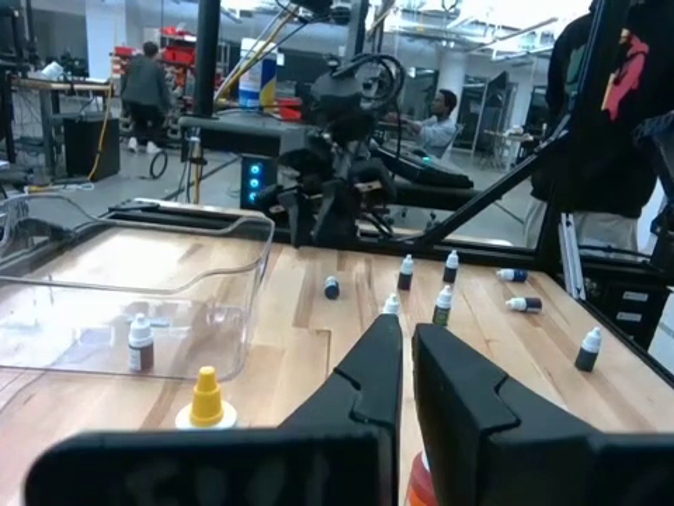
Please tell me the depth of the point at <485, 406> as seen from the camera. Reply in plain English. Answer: The point at <485, 406> has a depth from the camera of 63 mm.
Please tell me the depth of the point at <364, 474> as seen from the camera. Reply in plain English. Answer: The point at <364, 474> has a depth from the camera of 35 mm.
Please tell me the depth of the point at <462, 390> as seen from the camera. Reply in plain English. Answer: The point at <462, 390> has a depth from the camera of 68 mm.
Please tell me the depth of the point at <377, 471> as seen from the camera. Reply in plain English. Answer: The point at <377, 471> has a depth from the camera of 35 mm.
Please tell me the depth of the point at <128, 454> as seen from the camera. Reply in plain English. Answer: The point at <128, 454> has a depth from the camera of 36 mm.
